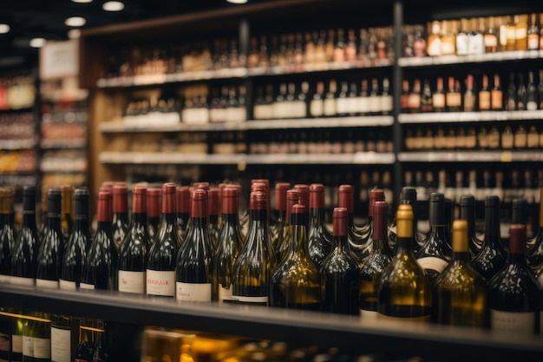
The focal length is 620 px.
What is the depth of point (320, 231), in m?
1.406
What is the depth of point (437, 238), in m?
1.246
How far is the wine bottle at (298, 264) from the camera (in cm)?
119.8
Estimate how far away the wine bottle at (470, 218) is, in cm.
130.8
